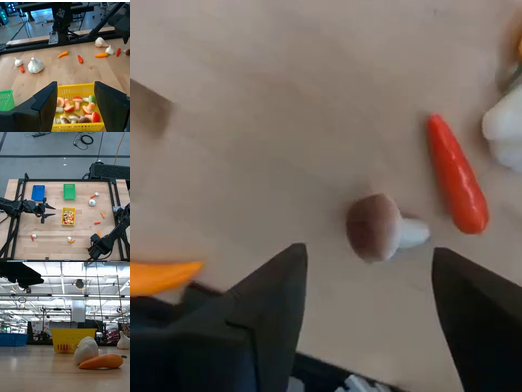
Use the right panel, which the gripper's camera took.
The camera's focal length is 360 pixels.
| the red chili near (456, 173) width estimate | 14 millimeters |
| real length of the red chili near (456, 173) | 52 millimeters |
